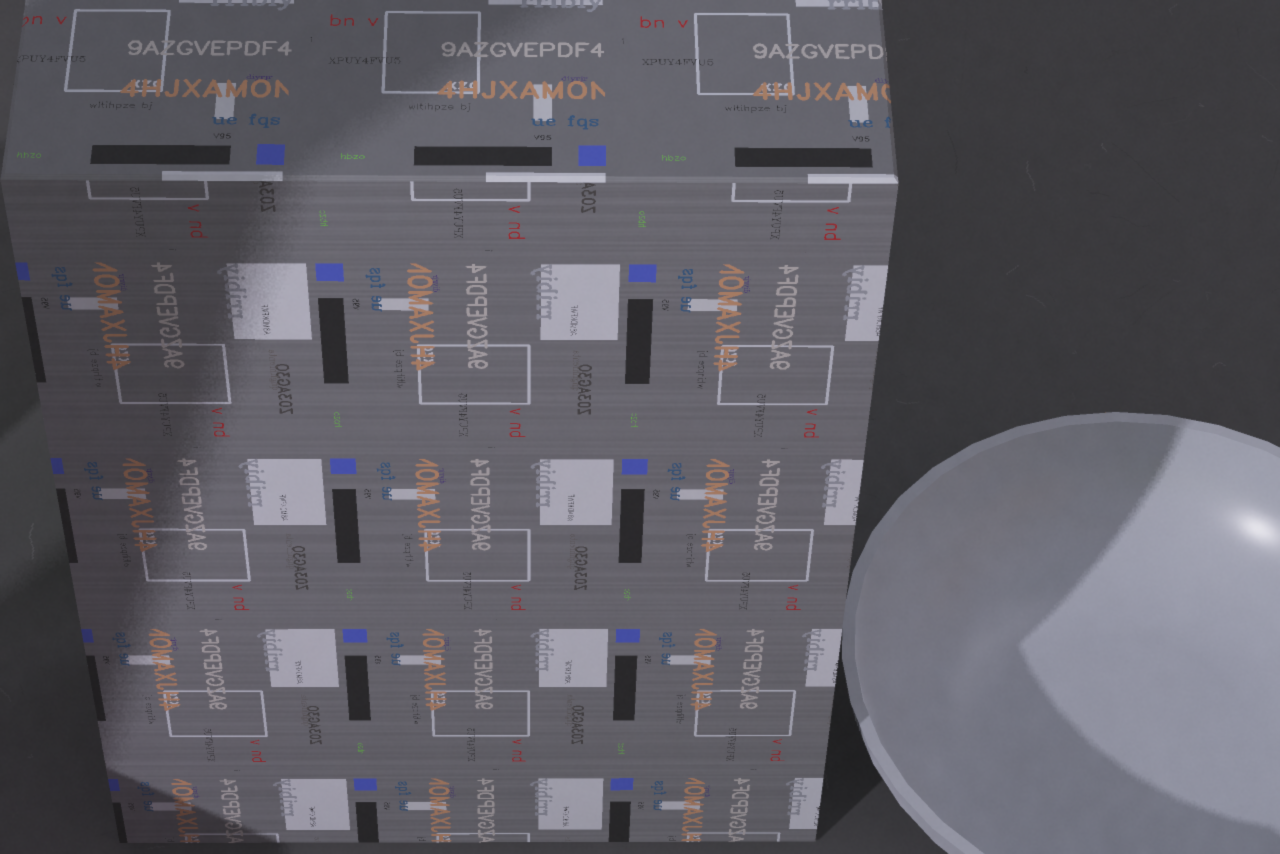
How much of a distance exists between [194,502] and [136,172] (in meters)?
0.096

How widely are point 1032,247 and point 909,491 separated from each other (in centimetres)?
12.7

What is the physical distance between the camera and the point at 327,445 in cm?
65.8

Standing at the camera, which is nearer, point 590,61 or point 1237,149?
point 590,61

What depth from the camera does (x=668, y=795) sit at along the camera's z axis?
76.0 centimetres

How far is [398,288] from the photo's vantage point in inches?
24.49

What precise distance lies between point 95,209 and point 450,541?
0.388 feet

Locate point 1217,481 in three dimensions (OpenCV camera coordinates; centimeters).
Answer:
(14.2, 1.3, 81.6)

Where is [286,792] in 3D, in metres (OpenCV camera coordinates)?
(-0.081, 0.083, 0.756)

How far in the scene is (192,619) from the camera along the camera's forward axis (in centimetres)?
70.3

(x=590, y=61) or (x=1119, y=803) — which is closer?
(x=590, y=61)

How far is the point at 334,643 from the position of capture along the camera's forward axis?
0.711 meters

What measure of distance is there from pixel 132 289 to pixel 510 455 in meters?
0.086

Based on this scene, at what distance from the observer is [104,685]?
72.2 centimetres

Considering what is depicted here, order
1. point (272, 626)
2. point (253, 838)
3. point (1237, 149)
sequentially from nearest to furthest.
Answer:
point (272, 626) → point (253, 838) → point (1237, 149)

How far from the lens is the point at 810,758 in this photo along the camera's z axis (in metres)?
0.749

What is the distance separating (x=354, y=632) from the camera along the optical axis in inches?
27.87

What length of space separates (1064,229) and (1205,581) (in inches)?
5.01

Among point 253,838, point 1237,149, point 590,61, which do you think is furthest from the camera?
point 1237,149

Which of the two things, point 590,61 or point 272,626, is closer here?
point 590,61

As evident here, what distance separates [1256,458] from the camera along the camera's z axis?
81.0 cm

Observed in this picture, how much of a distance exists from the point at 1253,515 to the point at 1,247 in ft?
1.107

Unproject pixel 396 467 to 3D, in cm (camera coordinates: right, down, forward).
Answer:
(-4.9, 0.8, 66.4)
